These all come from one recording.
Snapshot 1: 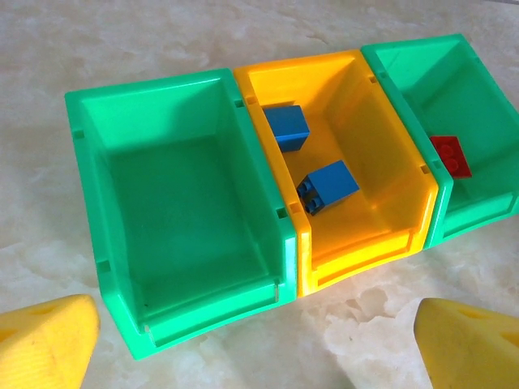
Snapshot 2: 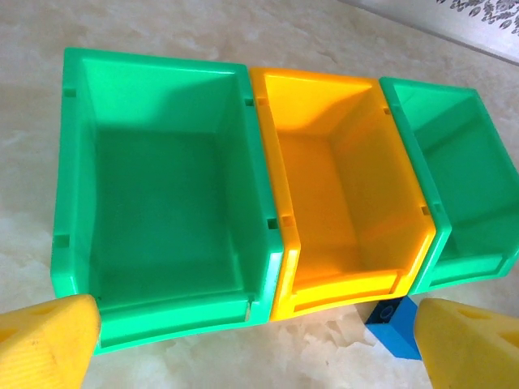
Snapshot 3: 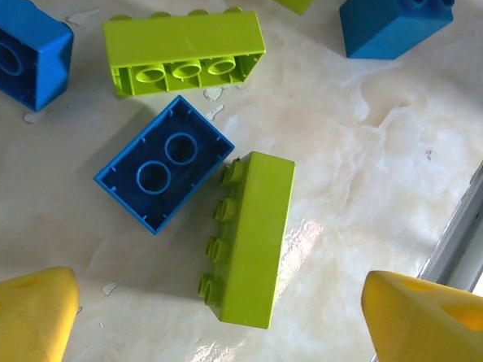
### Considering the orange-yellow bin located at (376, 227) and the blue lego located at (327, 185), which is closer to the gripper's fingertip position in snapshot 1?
the blue lego

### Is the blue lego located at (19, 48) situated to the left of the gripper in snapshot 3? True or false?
true

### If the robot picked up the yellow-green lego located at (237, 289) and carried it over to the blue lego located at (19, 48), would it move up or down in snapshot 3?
up

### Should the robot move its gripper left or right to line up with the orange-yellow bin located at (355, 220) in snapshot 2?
right

